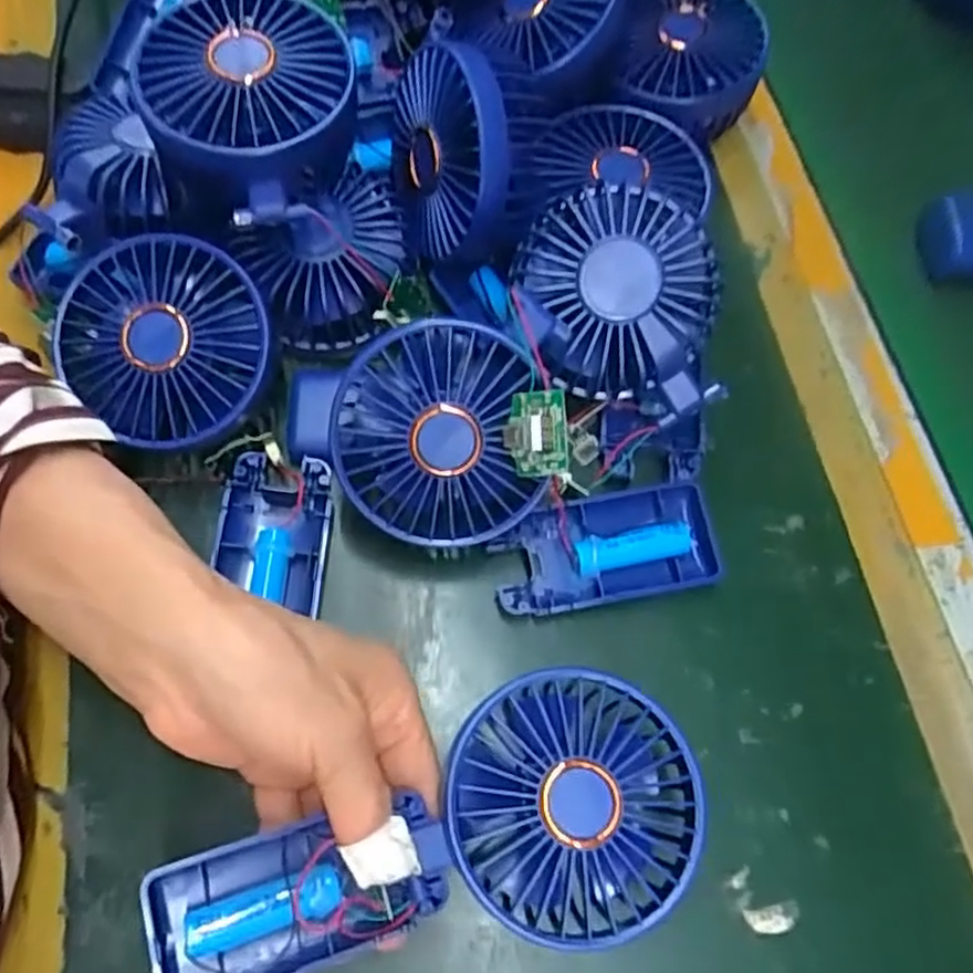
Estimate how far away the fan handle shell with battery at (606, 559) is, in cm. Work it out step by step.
Edges: (495, 598), (718, 556)
Actual size: about 9.5 cm
Apparent size = sqrt((718 - 495)^2 + (598 - 556)^2) = 227 px
Focal length: about 750 px
Distance = focal length * actual size / apparent size = 750 * 9.5 / 227 = 31.4 cm
